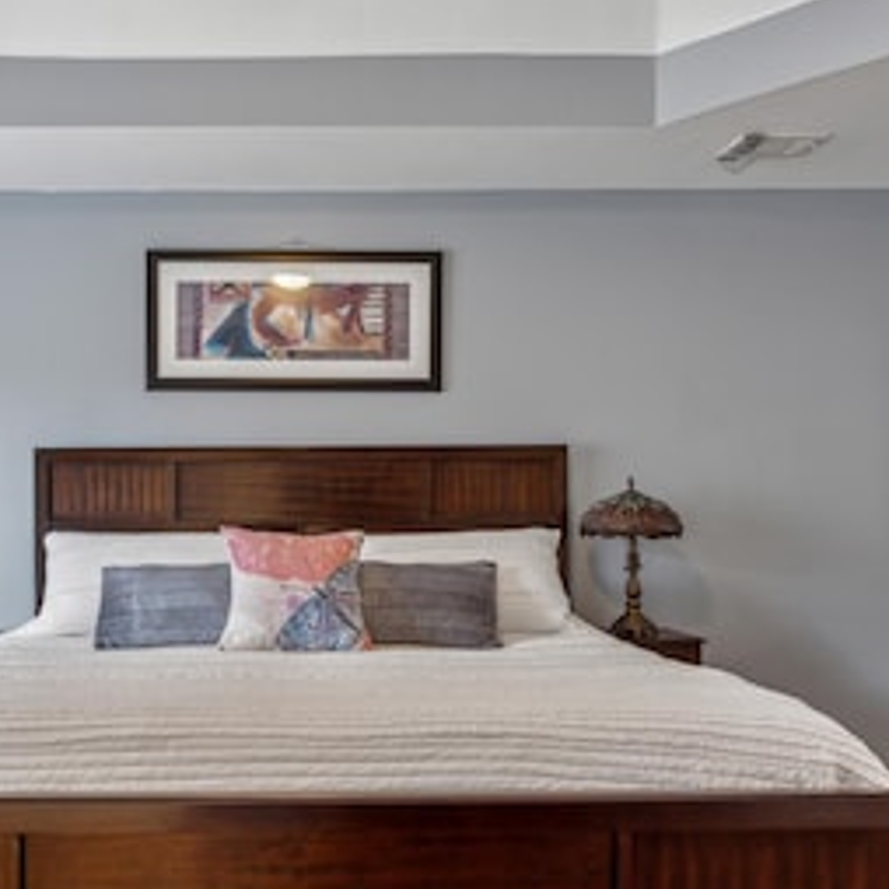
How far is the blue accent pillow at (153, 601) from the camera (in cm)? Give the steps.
Endpoints: (98, 607), (230, 606)
Physical size ≈ 37.5 cm
Size in the image = √((230 − 98)² + (607 − 606)²) = 132 px
Focal length ≈ 1150 px
Depth = focal length × physical size ÷ size in the image = 1150 × 37.5 ÷ 132 = 326.7 cm
